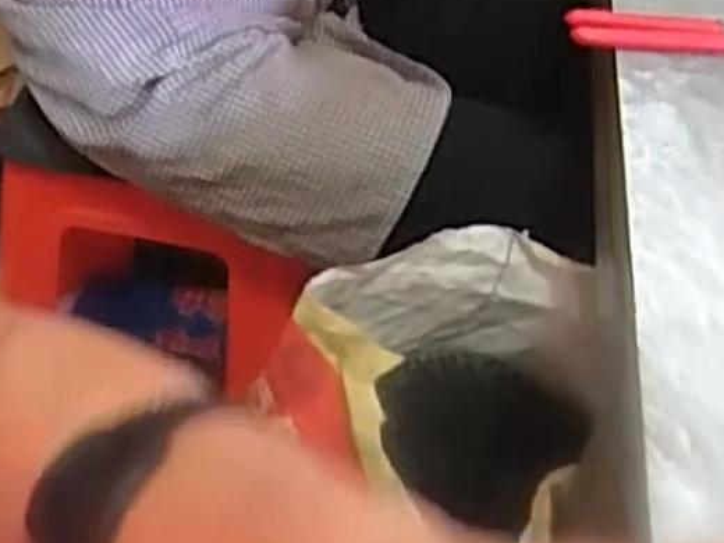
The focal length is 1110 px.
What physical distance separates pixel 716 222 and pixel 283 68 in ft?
1.34

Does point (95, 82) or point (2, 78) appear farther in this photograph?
point (2, 78)

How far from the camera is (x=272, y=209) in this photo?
3.087ft

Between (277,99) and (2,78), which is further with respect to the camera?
(2,78)

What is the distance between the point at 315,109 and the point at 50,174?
29.8 centimetres

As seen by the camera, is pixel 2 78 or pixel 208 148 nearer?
pixel 208 148

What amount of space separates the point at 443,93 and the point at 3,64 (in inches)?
41.54

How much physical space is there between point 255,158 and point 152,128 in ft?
0.31

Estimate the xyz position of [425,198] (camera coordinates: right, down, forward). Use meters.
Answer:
(0.058, -0.069, 1.028)

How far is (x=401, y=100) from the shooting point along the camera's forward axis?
893mm

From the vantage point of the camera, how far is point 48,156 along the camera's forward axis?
103.2 centimetres

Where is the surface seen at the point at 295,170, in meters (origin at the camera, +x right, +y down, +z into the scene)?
(-0.054, -0.083, 0.901)

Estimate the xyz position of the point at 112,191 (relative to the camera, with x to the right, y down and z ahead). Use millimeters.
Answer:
(-234, -75, 1022)

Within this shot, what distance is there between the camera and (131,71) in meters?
0.90

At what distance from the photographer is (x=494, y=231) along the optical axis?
0.75 m

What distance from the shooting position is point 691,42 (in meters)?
0.77

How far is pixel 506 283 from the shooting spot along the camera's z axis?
776 mm

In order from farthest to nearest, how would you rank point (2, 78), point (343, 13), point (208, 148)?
point (2, 78)
point (343, 13)
point (208, 148)

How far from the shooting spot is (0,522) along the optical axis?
1.044 feet

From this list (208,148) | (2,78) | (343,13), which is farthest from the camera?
(2,78)

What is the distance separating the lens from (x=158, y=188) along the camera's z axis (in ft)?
3.14

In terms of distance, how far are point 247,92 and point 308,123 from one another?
5.8 cm

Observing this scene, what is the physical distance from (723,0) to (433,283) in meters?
0.32
